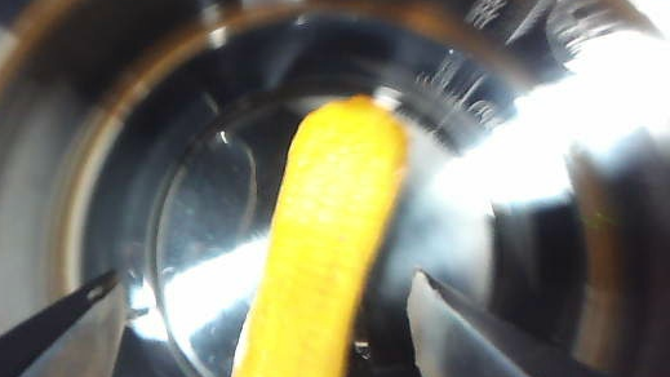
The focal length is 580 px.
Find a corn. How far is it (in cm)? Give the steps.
Position in the image: (347, 154)
Edge pixels: (263, 277), (358, 302)
Size in pixels = √((358 − 263)² + (302 − 277)²) = 98 px
Actual size ≈ 2.8 cm
Depth = focal length × actual size ÷ size in pixels = 580 × 2.8 ÷ 98 = 16.6 cm
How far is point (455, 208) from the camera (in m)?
0.23
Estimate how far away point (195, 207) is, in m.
0.24
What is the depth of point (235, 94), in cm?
23.9
